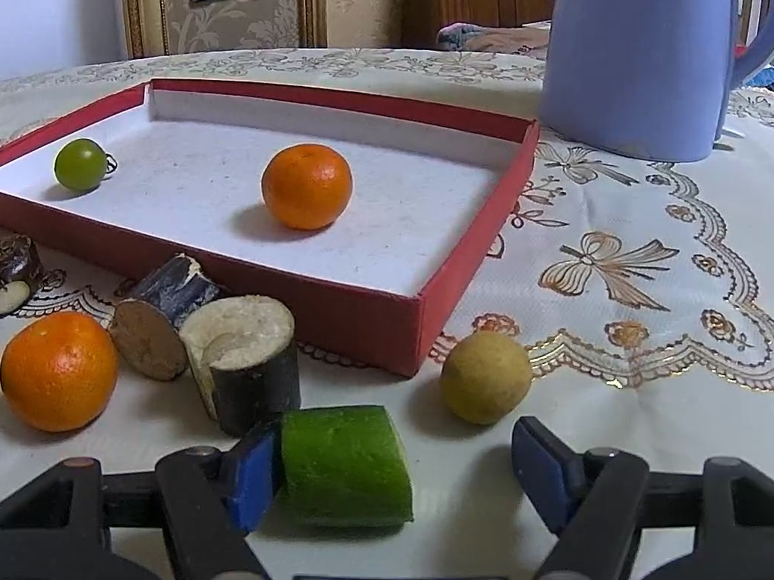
A caption banner slides in from one edge of the photo. From which edge, bottom or top, must it come to cover the kettle before the little green fruit located at (x=484, y=371)?
Top.

If the orange located at (x=61, y=365) and the kettle are sorted by x with reverse=True, which ends up last, the kettle or the orange located at (x=61, y=365)?
The orange.

If the true camera distance of the kettle were mistakenly recorded as the distance of the little green fruit located at (x=484, y=371), would the recorded value for the little green fruit located at (x=484, y=371) be too high or too low?
Too high.

In the camera image, which one lacks the other on its left side: the orange located at (x=61, y=365) or the kettle?
The orange.

Moving at the same steady speed straight from the camera, which could the gripper reach first, the kettle or the little green fruit located at (x=484, y=371)?
The little green fruit.

Suppose the photo is turned upside down. Does the kettle end up nearer the bottom than the orange located at (x=61, y=365)?
Yes.

